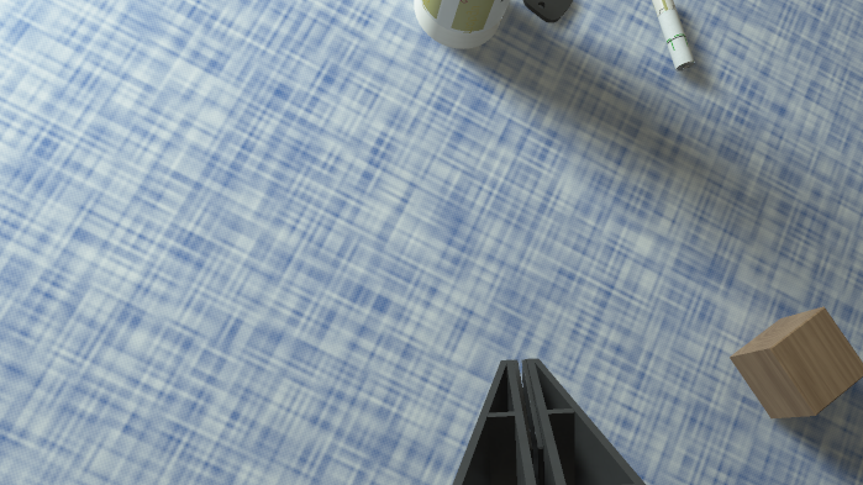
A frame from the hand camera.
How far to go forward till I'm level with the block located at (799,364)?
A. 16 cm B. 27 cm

A

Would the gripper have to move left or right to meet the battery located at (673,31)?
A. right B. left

A

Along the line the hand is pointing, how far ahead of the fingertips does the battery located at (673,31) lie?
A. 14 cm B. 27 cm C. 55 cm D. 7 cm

B

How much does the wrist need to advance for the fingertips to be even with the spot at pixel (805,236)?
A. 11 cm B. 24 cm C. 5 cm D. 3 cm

B

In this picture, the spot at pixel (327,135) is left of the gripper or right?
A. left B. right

A

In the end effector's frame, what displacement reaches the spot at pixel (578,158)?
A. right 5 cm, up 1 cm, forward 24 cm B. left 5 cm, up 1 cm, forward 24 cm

A

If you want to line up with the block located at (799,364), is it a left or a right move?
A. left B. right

B

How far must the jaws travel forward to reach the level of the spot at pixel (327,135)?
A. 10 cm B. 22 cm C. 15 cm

B

